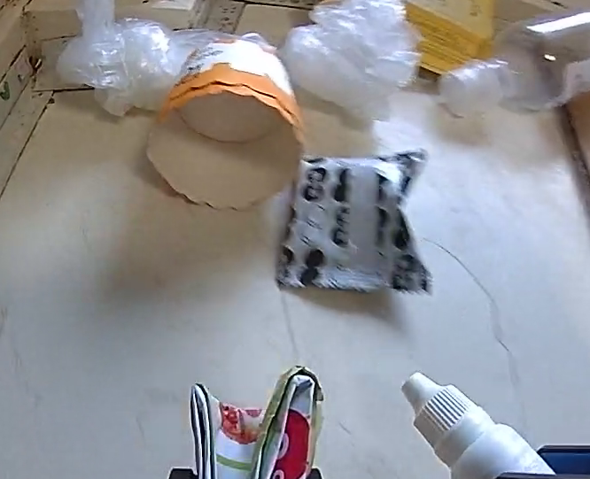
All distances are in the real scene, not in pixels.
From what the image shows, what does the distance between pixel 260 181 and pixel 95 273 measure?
7.5cm

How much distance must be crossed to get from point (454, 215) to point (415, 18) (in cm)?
12.8

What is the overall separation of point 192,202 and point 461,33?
0.654 feet

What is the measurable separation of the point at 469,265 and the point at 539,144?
0.112 m

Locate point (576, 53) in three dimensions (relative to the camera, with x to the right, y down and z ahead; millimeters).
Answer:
(164, -115, 278)

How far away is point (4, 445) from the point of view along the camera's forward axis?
15.8 centimetres

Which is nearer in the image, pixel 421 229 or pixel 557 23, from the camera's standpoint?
pixel 421 229

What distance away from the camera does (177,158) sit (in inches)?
8.54

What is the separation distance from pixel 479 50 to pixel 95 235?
0.805 feet

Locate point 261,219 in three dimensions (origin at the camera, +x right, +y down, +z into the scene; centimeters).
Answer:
(-1.4, -0.9, 22.9)

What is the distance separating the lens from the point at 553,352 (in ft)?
0.697

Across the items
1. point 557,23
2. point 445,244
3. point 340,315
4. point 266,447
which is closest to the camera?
point 266,447

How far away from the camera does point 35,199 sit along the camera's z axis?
8.70 inches

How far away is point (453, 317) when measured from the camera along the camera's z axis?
0.703 ft

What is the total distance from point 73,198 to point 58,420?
0.325 feet

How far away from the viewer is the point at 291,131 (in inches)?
7.96

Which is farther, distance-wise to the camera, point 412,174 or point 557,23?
point 557,23

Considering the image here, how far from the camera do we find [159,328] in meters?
0.193

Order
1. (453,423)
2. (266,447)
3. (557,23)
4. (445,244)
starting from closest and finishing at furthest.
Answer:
(266,447) → (453,423) → (445,244) → (557,23)

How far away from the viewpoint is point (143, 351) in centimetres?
18.6

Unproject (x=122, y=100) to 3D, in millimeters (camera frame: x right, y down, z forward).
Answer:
(-75, -65, 235)

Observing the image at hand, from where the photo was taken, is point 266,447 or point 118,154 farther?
point 118,154

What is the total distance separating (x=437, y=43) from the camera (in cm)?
30.0
